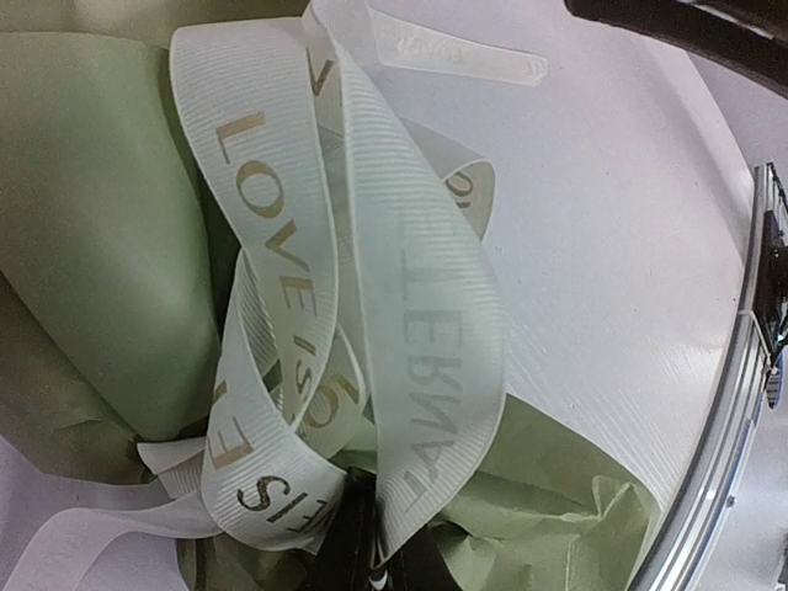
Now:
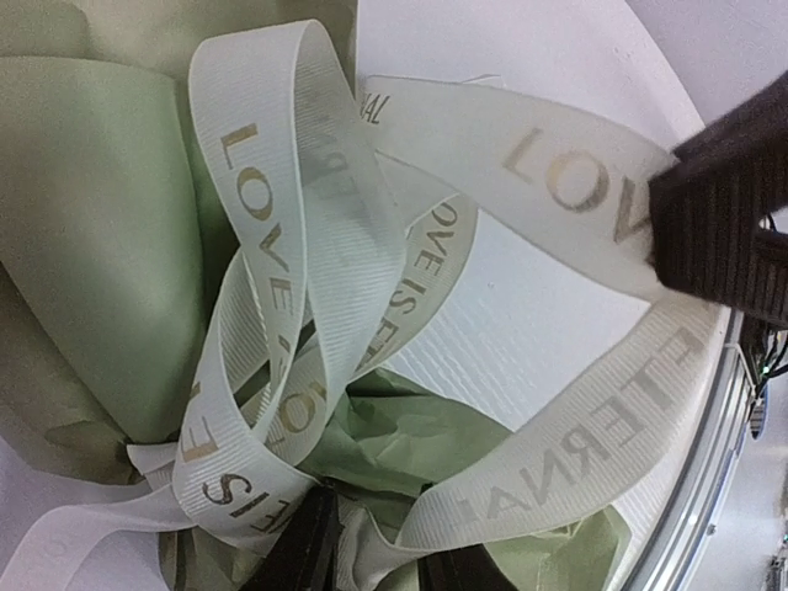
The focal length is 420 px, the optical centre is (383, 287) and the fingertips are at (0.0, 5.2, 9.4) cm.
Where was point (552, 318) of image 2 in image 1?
[562, 281]
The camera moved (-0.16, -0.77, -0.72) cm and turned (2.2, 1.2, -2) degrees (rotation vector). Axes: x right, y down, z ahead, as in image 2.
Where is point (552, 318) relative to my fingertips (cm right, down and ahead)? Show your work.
Match in image 1: (562, 281)
Lens distortion: too large to triangulate
Depth ≈ 21.6 cm
Right of the camera ≈ 9.2 cm
Down from the camera ≈ 1.7 cm
Offset = (right, down, depth) - fingertips = (9.2, 1.7, 21.6) - (0.0, 5.2, 9.4) = (9.2, -3.5, 12.2) cm
Is that point where the fingertips would close? no
